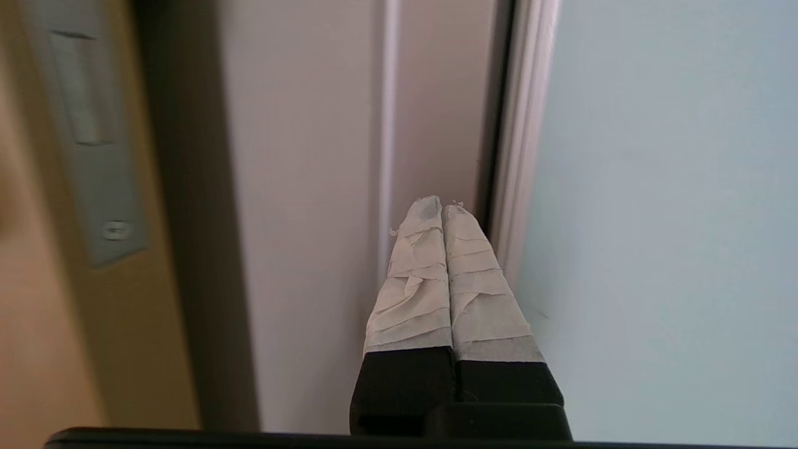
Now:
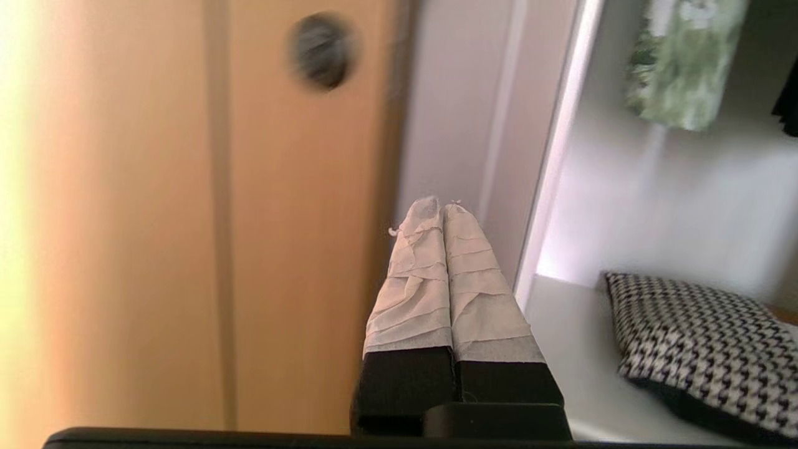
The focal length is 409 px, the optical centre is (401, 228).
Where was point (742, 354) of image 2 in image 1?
out of view
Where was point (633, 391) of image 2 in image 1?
out of view
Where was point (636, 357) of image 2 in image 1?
out of view
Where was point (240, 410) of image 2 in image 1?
out of view
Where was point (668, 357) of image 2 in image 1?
out of view
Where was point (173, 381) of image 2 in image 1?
out of view
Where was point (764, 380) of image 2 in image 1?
out of view
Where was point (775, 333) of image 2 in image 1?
out of view
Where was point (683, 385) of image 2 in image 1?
out of view
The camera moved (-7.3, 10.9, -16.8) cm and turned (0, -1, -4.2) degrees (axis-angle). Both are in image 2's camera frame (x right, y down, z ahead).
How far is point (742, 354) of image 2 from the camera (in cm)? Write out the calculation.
In image 1: out of view, so can't triangulate
Estimated depth ~ 53.4 cm
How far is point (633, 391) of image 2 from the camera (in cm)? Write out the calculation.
In image 1: out of view, so can't triangulate
Estimated depth ~ 62.2 cm
